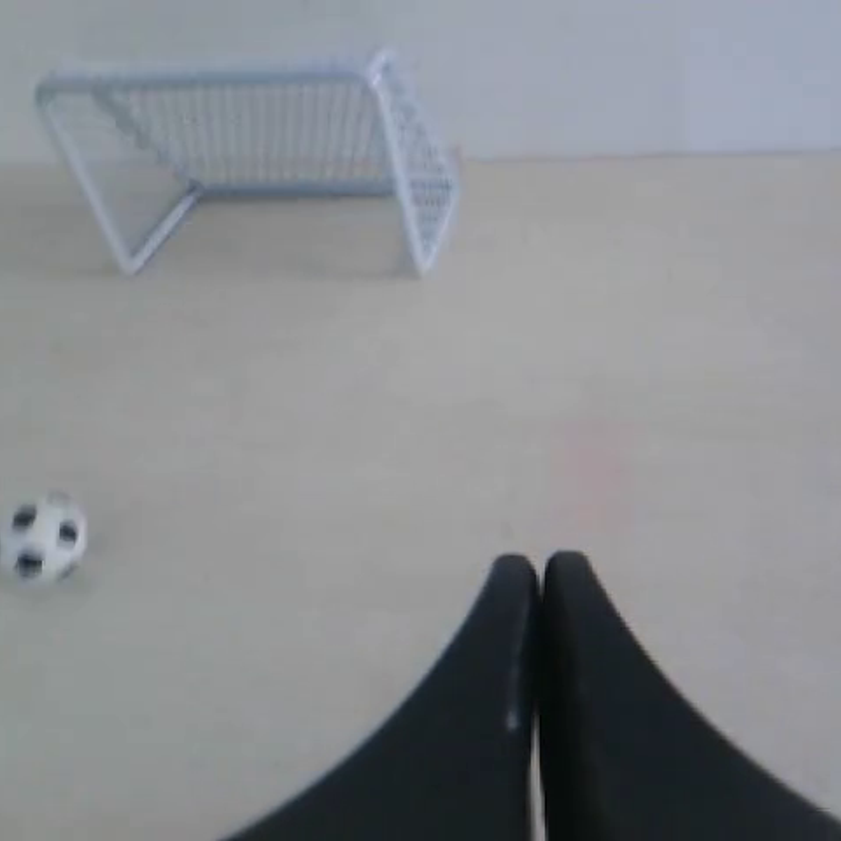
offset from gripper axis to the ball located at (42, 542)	Left by 22.6 centimetres and down by 13.2 centimetres.
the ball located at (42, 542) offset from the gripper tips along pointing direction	24.7 centimetres.
